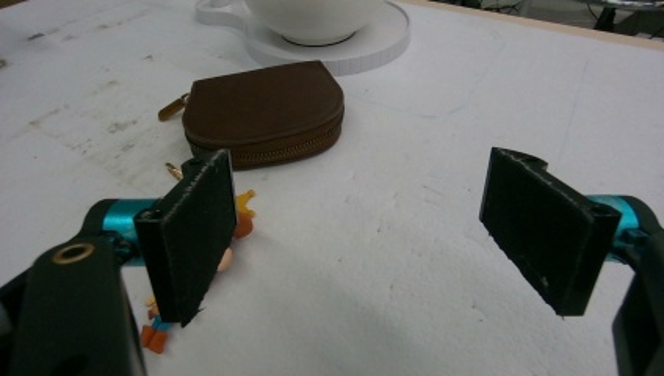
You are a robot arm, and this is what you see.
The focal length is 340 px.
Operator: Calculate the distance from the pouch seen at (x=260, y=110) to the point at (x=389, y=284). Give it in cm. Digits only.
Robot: 13.2
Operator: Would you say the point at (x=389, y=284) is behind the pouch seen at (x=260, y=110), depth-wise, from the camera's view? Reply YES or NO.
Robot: NO
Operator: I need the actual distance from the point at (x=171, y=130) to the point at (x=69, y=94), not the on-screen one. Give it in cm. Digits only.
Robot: 12.5
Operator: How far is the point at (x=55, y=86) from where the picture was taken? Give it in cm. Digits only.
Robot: 30.7
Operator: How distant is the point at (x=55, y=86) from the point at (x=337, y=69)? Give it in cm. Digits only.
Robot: 25.7
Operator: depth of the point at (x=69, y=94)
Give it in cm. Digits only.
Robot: 29.6
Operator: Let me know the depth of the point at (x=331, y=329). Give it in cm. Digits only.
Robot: 14.9
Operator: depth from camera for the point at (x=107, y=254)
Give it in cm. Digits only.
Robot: 6.5
